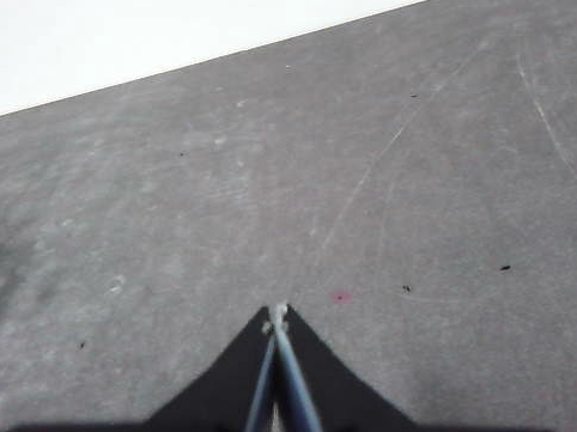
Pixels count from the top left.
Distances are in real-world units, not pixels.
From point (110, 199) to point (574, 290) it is 37 centimetres.
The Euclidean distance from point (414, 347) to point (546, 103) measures 25 centimetres.
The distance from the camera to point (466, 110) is 44 centimetres.
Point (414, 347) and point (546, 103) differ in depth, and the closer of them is point (414, 347).
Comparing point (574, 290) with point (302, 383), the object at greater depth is point (574, 290).
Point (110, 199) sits 48 centimetres from the camera.
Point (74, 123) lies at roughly 67 centimetres from the camera.
